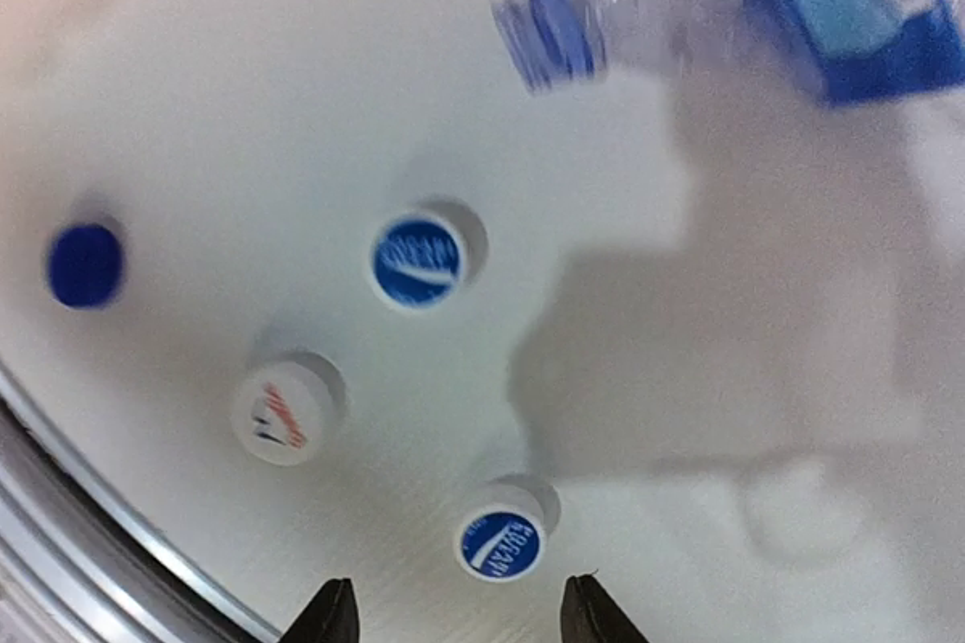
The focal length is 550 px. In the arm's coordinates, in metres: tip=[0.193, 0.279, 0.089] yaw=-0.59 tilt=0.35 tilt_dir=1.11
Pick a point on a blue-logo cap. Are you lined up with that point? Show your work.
Blue-logo cap: pixel (499, 548)
Where the gripper would land: (469, 463)
Error right in the picture ≈ 0.009 m
Error up in the picture ≈ -0.025 m
Picture right, in the arm's axes = (cos(yaw), sin(yaw)) = (cos(-0.59), sin(-0.59)) = (0.831, -0.556)
Picture up, in the arm's axes = (-sin(yaw), cos(yaw)) = (0.556, 0.831)
Move = error right × picture right + error up × picture up = 0.009 × (0.831, -0.556) + (-0.025) × (0.556, 0.831) = (-0.006, -0.026) m
Goal = tip + move = (0.193, 0.279) + (-0.006, -0.026) = (0.187, 0.253) m
Distance to move = √((-0.006)² + (-0.026)²) = 0.027 m
Lined up (within 0.02 m)? 0.027 ≥ 0.02, so no
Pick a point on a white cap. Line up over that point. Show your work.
White cap: pixel (287, 405)
Where the gripper would land: (469, 463)
Error right in the picture ≈ -0.055 m
Error up in the picture ≈ 0.022 m
Picture right, in the arm's axes = (cos(yaw), sin(yaw)) = (cos(-0.59), sin(-0.59)) = (0.831, -0.556)
Picture up, in the arm's axes = (-sin(yaw), cos(yaw)) = (0.556, 0.831)
Move = error right × picture right + error up × picture up = -0.055 × (0.831, -0.556) + 0.022 × (0.556, 0.831) = (-0.033, 0.049) m
Goal = tip + move = (0.193, 0.279) + (-0.033, 0.049) = (0.160, 0.328) m
Distance to move = √((-0.033)² + 0.049²) = 0.059 m
Lined up already (within 0.02 m)? 0.059 ≥ 0.02, so no
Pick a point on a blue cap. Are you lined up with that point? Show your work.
Blue cap: pixel (87, 259)
Where the gripper would land: (469, 463)
Error right in the picture ≈ -0.133 m
Error up in the picture ≈ 0.071 m
Picture right, in the arm's axes = (cos(yaw), sin(yaw)) = (cos(-0.59), sin(-0.59)) = (0.831, -0.556)
Picture up, in the arm's axes = (-sin(yaw), cos(yaw)) = (0.556, 0.831)
Move = error right × picture right + error up × picture up = -0.133 × (0.831, -0.556) + 0.071 × (0.556, 0.831) = (-0.071, 0.133) m
Goal = tip + move = (0.193, 0.279) + (-0.071, 0.133) = (0.122, 0.412) m
Distance to move = √((-0.071)² + 0.133²) = 0.151 m
Lined up (within 0.02 m)? 0.151 ≥ 0.02, so no
